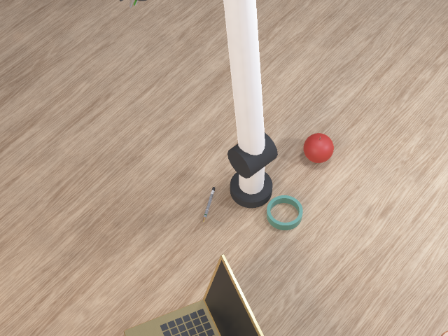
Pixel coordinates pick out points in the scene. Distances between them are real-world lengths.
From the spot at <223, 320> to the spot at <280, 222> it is thirty-three centimetres.
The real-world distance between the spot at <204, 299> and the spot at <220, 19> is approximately ninety-nine centimetres.
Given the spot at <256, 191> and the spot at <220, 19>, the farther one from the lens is the spot at <220, 19>.
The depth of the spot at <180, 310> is one hundred eighty-seven centimetres.
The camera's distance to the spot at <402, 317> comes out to one hundred eighty-seven centimetres.
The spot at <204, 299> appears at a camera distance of one hundred eighty-eight centimetres.
